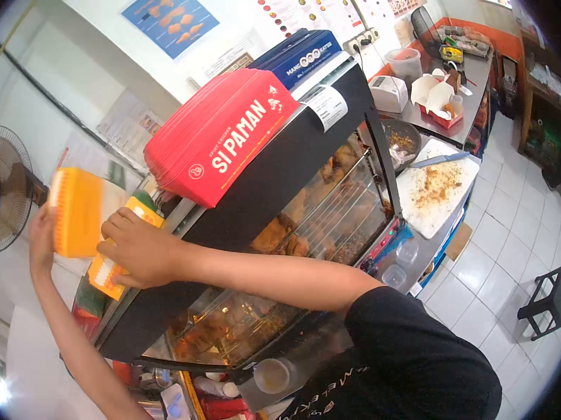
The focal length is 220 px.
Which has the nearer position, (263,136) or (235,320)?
(263,136)

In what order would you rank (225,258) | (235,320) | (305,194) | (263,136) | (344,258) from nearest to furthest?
(263,136) < (225,258) < (305,194) < (235,320) < (344,258)

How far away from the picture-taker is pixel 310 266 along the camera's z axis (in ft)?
0.902

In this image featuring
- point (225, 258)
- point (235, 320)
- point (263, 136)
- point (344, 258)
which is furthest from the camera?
point (344, 258)

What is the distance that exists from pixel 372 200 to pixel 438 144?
54.6 cm

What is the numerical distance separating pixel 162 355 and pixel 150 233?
1.714 ft

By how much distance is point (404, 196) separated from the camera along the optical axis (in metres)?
0.801

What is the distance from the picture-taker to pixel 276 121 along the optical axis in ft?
0.822

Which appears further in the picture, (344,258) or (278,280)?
(344,258)

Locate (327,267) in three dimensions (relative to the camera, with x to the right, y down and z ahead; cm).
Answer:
(6.4, 7.7, 27.7)

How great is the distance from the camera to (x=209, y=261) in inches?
10.50

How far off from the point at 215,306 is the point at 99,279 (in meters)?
0.326

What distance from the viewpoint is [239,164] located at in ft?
0.794

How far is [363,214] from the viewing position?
2.320ft

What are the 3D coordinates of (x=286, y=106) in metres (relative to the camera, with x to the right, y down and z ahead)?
(0.009, -0.131, 0.250)

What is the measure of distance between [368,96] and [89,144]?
3.279 ft

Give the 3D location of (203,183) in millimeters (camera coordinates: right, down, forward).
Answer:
(-84, -29, 222)

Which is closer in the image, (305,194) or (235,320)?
(305,194)

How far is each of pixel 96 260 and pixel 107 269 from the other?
0.027 meters

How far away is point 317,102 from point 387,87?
1.016m

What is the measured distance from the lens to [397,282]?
63.6 cm

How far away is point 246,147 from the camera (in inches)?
9.41

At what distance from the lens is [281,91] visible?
0.786 ft
